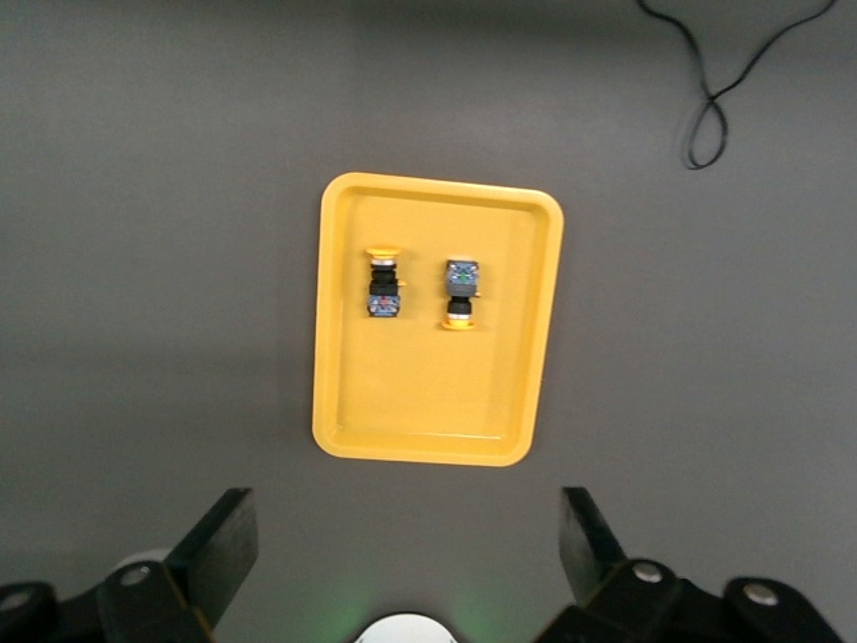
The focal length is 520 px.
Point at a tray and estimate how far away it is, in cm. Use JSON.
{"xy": [422, 389], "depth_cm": 64.4}
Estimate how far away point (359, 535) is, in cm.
69.1
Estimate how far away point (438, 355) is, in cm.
63.4
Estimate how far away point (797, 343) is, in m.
0.652
